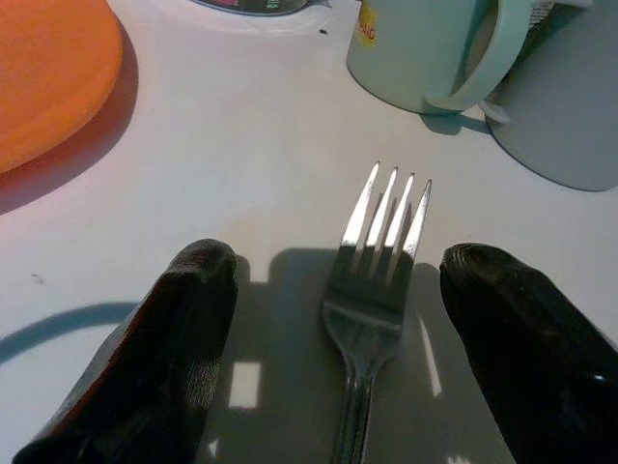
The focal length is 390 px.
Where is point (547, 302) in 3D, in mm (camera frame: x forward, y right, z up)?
(69, 43, -13)

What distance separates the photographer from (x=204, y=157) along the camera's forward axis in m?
0.150

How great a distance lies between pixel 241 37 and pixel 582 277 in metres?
0.205

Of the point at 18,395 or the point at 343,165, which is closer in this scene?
the point at 18,395

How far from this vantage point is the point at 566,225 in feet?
0.560

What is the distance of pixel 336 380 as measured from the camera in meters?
0.106

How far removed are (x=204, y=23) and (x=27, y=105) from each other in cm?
12.0

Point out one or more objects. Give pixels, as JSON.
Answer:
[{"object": "silver fork", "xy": [381, 217]}]

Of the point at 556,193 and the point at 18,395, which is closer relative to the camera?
the point at 18,395

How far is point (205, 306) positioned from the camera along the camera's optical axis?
0.075 meters

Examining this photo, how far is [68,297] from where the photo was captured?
104mm

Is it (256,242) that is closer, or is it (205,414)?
(205,414)

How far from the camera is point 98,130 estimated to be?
14.6 cm

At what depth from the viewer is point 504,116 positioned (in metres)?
0.191

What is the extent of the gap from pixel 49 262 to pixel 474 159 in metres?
0.178

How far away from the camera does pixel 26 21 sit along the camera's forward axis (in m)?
0.170

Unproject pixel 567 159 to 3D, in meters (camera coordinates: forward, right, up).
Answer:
(0.180, 0.120, 0.031)
